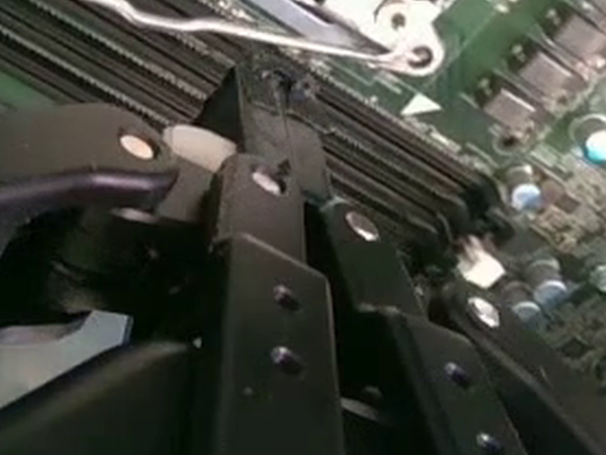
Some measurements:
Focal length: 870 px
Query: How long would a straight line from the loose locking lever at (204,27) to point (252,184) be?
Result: 7.4 cm
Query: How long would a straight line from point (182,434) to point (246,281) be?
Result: 2.0 cm
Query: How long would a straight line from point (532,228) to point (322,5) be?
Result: 8.4 cm
